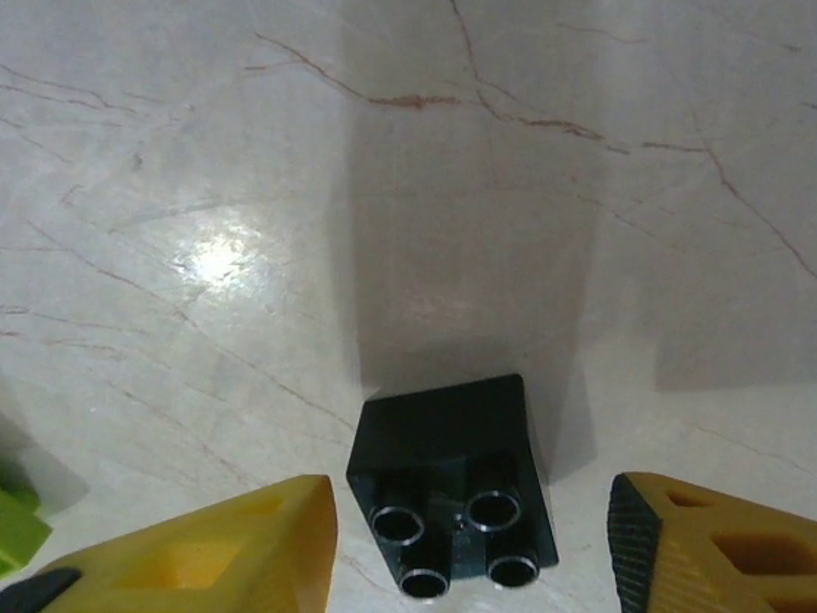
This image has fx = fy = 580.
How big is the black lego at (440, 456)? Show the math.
Real size ≈ 3.6 cm
Edges: (427, 390), (464, 578)
Size in the image = √((464 − 427)² + (578 − 390)²) = 192 px
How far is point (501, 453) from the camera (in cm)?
9.5
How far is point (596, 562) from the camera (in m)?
0.13
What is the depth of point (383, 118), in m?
0.09
